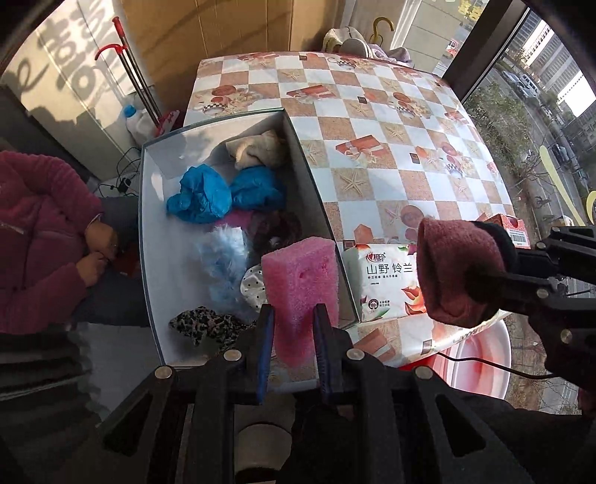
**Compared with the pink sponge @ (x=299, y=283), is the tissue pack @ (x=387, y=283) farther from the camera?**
yes

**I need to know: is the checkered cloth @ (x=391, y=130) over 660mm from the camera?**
no

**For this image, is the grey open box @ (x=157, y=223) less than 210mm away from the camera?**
no

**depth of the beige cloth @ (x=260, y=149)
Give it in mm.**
286mm

